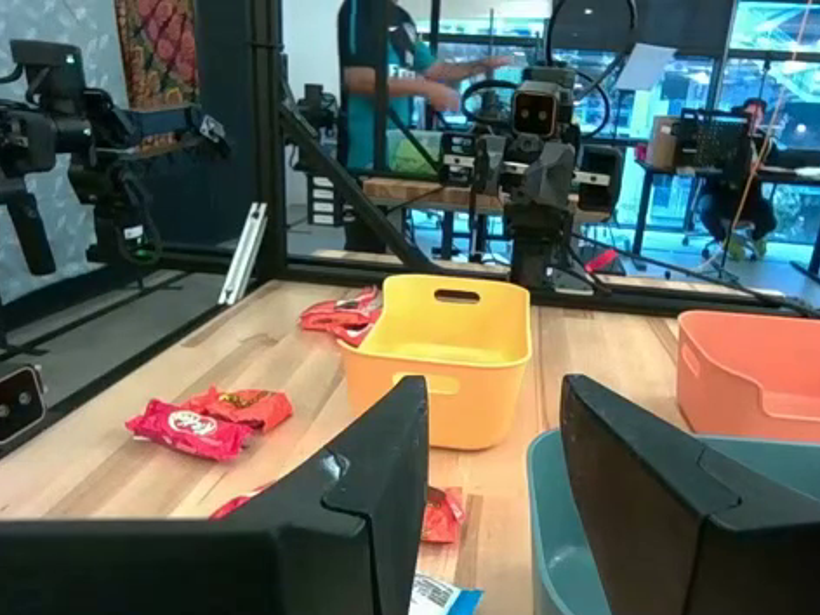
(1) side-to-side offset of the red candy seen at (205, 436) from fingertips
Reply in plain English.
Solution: Centering the tool tip on the red candy seen at (205, 436) calls for a sideways translation of 0.187 m left.
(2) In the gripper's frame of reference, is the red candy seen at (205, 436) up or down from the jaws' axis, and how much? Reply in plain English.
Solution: In the gripper's frame, the vertical correction needed to align with the red candy seen at (205, 436) is 0.168 m down.
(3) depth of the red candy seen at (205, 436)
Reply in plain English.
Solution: Measured from the camera, the red candy seen at (205, 436) is 0.395 m away.
